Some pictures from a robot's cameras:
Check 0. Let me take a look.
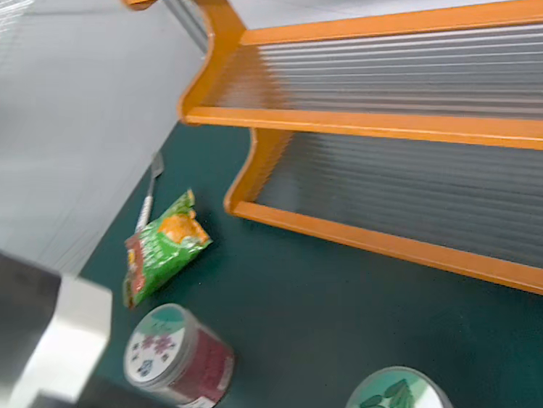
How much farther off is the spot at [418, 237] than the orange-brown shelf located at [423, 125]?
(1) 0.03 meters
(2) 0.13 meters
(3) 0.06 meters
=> (2)
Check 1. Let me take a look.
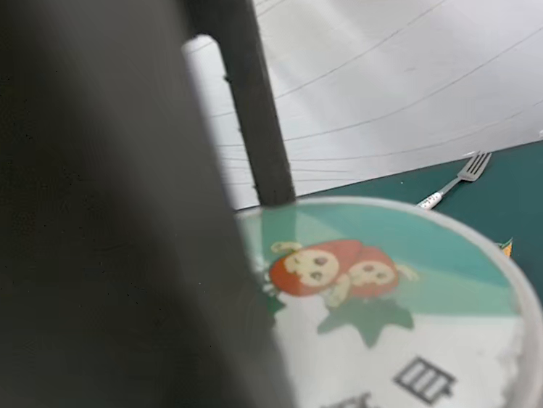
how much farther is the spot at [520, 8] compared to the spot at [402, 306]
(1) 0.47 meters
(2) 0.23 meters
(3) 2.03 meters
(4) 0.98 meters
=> (1)
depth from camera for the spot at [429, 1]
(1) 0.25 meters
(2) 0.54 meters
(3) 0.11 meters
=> (2)
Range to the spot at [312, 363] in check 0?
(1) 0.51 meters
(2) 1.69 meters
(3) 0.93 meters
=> (1)
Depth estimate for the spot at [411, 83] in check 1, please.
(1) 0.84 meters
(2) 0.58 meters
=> (2)
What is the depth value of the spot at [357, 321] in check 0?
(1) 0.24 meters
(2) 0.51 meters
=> (2)
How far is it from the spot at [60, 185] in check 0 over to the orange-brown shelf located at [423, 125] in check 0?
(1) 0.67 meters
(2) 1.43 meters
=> (1)
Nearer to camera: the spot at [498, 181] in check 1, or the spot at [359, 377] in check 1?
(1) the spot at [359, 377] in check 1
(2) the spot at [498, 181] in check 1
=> (1)
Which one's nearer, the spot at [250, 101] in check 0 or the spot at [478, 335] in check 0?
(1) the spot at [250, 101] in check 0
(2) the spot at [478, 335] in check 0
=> (2)
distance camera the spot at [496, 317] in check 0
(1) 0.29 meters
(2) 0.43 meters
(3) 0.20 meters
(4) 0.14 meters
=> (2)
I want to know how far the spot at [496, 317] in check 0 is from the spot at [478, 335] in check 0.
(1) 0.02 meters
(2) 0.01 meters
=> (1)
